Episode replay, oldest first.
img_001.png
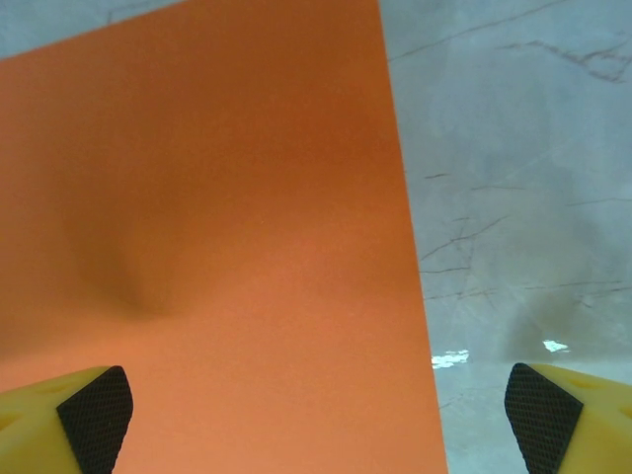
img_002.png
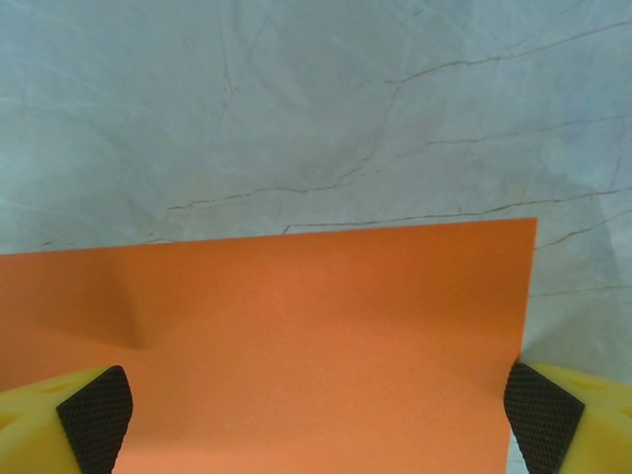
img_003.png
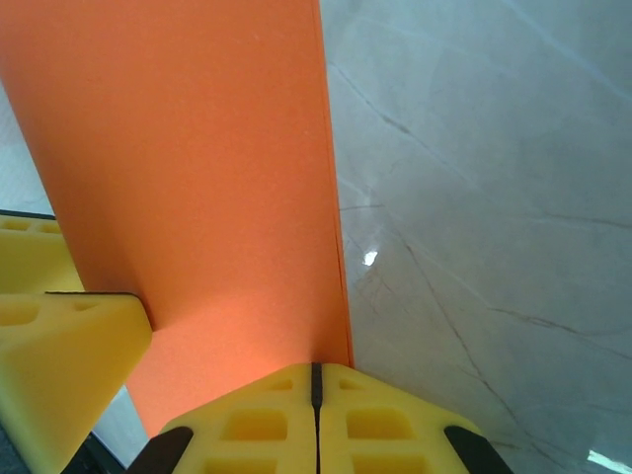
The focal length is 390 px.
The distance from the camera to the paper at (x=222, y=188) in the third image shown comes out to 81 mm.
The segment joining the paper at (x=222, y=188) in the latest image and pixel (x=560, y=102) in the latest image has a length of 60 mm.
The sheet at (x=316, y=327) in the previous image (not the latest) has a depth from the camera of 91 mm.
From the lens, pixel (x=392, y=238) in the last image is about 67 mm away.
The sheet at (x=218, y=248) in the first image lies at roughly 93 mm from the camera.
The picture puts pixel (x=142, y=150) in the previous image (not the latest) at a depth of 76 mm.
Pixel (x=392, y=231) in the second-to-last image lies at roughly 77 mm from the camera.
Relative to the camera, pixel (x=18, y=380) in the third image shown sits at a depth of 73 mm.
